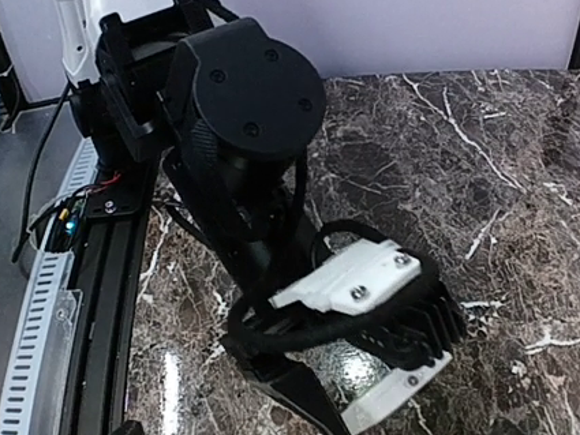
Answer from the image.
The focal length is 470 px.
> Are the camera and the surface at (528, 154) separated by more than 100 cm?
No.
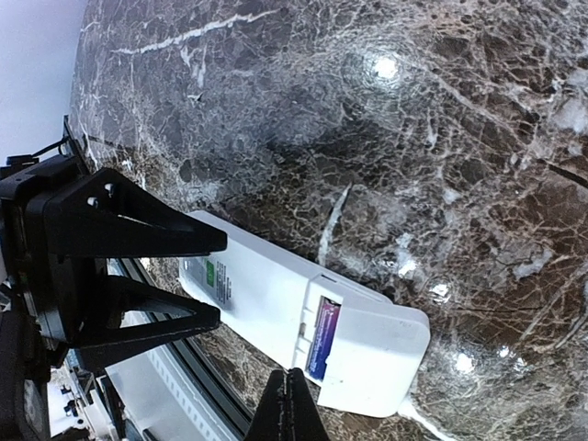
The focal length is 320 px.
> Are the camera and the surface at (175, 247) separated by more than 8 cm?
Yes.
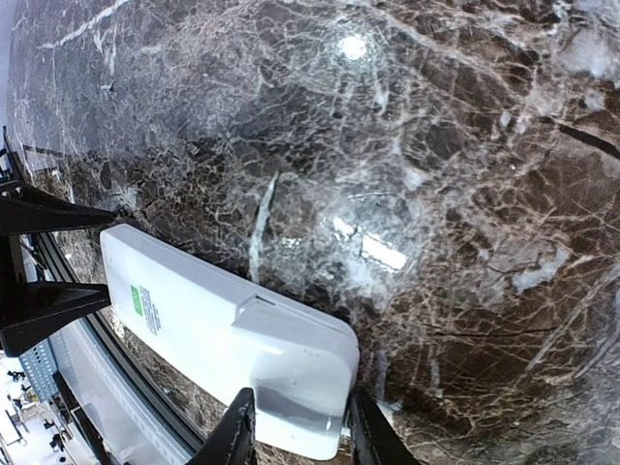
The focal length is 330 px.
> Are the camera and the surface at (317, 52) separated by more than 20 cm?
No.
